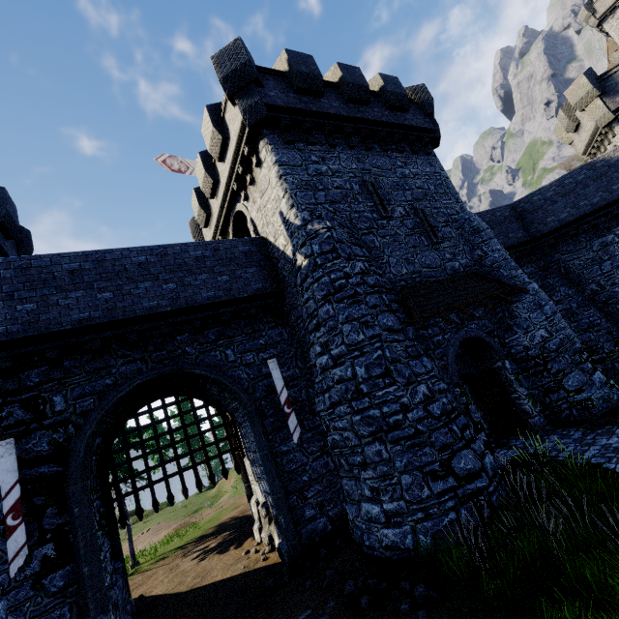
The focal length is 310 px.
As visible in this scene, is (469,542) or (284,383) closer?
(469,542)

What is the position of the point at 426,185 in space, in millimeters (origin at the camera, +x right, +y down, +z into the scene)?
(5481, -5845, 14555)

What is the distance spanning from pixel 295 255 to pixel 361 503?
7909 millimetres

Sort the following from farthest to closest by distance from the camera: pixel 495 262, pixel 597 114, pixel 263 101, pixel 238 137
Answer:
pixel 597 114 → pixel 495 262 → pixel 238 137 → pixel 263 101

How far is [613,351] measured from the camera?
15508 mm

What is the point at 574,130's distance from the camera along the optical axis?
23094 mm

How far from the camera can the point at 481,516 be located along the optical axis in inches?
292

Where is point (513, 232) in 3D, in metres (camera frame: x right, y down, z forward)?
(11.95, -4.51, 18.17)

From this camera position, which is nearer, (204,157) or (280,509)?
(280,509)

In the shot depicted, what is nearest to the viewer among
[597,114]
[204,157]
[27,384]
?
[27,384]

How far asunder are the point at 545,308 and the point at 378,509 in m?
10.7

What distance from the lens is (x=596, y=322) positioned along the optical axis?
16141mm

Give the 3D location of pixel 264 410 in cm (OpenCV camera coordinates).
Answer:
(-157, 353, 1081)

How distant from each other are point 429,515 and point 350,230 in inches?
341

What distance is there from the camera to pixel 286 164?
11211mm

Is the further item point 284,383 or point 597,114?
point 597,114

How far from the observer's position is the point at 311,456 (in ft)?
35.7

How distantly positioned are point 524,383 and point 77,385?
15.1 meters

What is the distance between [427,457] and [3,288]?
12345mm

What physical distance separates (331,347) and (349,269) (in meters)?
2.52

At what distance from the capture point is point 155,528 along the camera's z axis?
29938 millimetres

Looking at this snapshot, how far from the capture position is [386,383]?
27.1ft

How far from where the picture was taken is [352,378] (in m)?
8.62
